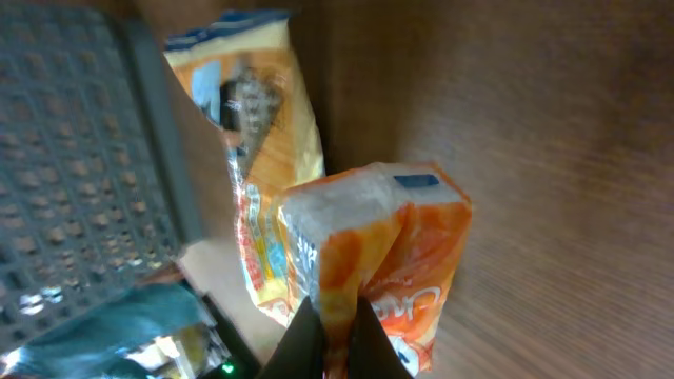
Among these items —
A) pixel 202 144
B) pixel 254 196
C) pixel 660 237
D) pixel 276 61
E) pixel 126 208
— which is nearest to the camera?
pixel 660 237

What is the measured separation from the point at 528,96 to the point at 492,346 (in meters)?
0.107

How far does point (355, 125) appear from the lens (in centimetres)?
17.3

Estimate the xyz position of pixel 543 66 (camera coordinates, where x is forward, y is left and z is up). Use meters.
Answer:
(0.100, -0.062, 0.036)

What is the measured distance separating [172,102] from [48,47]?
0.126m

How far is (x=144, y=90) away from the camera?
42.1 cm

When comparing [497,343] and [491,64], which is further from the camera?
[497,343]

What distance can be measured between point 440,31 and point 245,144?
90 millimetres

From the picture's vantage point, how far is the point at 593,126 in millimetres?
95

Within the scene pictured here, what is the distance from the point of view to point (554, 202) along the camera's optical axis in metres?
0.109

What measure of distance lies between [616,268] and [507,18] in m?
0.082

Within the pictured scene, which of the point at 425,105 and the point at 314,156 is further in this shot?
the point at 314,156

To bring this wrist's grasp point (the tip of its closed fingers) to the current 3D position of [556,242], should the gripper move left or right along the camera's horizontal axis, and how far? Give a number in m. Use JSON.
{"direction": "right", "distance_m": 0.074}

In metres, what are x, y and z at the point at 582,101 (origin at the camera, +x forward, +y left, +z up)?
(0.095, -0.070, 0.024)

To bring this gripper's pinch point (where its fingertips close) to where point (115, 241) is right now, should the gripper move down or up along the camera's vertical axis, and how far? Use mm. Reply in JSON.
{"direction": "down", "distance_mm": 34}

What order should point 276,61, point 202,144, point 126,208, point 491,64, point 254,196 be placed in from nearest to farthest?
point 491,64
point 276,61
point 254,196
point 202,144
point 126,208

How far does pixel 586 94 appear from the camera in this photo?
0.307 feet

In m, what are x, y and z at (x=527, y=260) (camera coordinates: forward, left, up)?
(0.123, -0.070, -0.026)

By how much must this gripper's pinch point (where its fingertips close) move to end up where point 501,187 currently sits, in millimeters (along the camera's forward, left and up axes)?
(27, -60, 35)

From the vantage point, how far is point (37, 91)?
13.66 inches

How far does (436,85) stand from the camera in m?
0.130

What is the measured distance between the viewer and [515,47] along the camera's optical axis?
10.4 centimetres

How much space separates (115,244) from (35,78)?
209mm

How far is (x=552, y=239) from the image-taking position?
11.3cm

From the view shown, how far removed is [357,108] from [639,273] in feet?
0.399

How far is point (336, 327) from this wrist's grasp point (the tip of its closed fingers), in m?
0.014

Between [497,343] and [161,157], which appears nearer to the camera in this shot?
[497,343]
